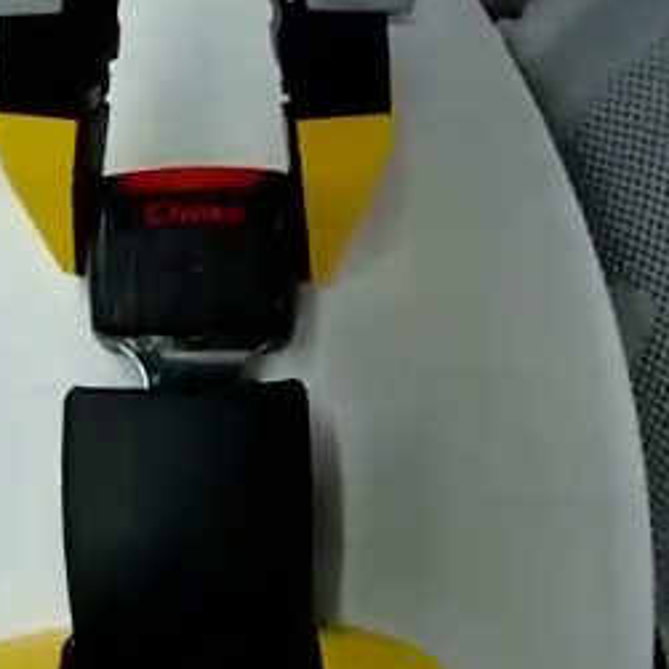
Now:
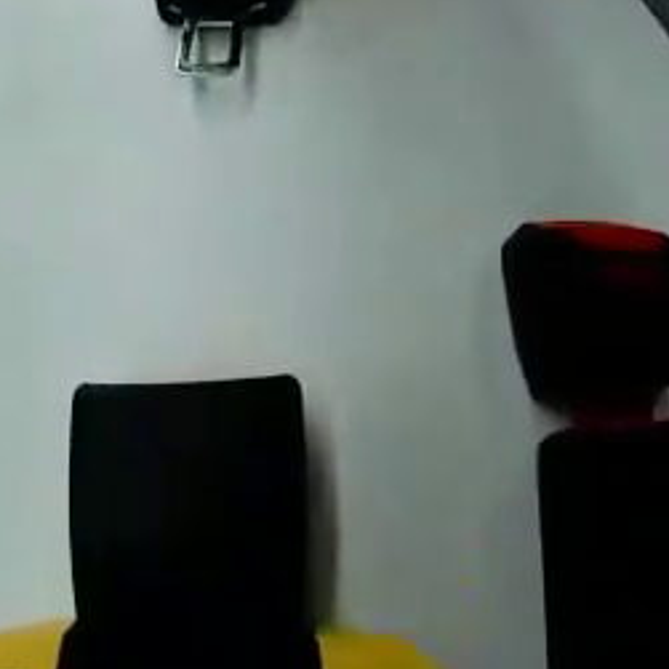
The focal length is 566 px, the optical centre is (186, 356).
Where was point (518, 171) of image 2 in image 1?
[181, 126]
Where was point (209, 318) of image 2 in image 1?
out of view
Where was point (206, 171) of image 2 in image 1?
out of view
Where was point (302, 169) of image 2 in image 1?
out of view
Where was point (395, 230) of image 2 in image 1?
hidden
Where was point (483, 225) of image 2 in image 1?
hidden
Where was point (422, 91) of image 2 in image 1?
hidden
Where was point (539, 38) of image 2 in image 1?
out of view
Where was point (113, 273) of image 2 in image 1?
out of view
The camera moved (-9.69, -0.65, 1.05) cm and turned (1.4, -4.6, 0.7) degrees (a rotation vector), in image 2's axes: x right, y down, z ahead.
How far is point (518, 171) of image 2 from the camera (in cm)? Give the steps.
In image 1: (181, 126)
Lens distortion: too large to triangulate
Depth ≈ 15.4 cm
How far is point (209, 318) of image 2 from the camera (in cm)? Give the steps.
In image 1: out of view, so can't triangulate
Depth ≈ 15.5 cm
